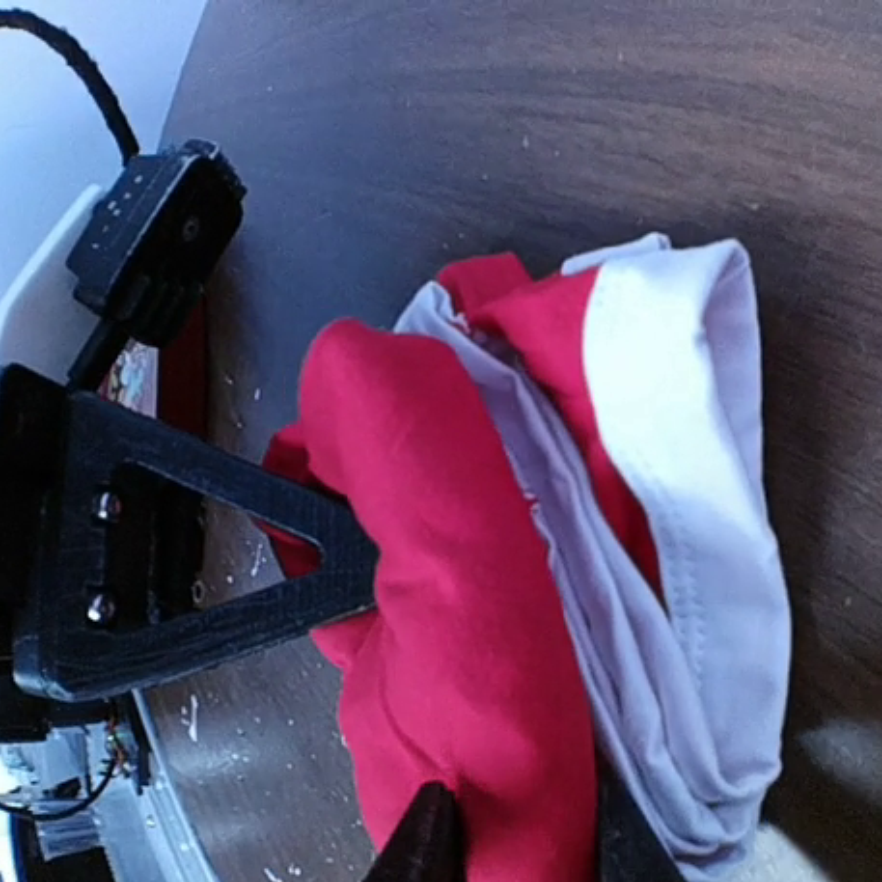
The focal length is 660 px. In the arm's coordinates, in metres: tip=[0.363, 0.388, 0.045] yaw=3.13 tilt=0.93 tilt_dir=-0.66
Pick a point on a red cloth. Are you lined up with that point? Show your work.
Red cloth: at (466, 695)
Spot straight below the gripper: (633, 762)
Gap right in the picture ≈ 0.006 m (measured in the arm's xy plane; from this camera angle, the point appears left of the landing spot)
Gap up in the picture ≈ 0.023 m
Picture right, in the arm's axes = (cos(yaw), sin(yaw)) = (cos(3.13), sin(3.13)) = (-1.000, 0.012)
Picture up, in the arm's axes = (-sin(yaw), cos(yaw)) = (-0.012, -1.000)
Move = gap right * picture right + gap up * picture up = 0.006 * (-1.000, 0.012) + 0.023 * (-0.012, -1.000) = (-0.006, -0.023) m
New position = tip + move = (0.363, 0.388) + (-0.006, -0.023) = (0.357, 0.365) m
Distance to move = sqrt((-0.006)^2 + (-0.023)^2) = 0.024 m
Lined up (within 0.02 m)? 0.024 >= 0.02, so no
